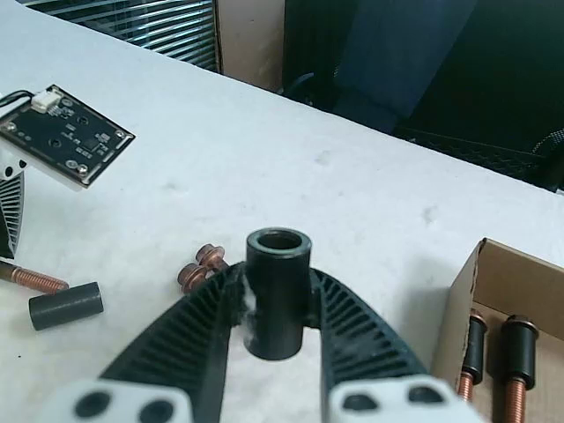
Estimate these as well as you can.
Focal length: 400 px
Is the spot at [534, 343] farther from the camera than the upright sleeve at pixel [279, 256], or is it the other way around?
The spot at [534, 343]
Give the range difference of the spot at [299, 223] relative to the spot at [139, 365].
~22.8 cm
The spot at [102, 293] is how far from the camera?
~23.7 cm
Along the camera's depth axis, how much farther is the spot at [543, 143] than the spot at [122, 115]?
~22.1 cm
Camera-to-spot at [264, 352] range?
~12.8 cm
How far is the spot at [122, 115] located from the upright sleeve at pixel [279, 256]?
~34.4 cm
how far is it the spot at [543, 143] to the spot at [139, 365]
~69.6 cm
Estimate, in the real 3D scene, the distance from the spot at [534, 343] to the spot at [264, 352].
~19.5 cm
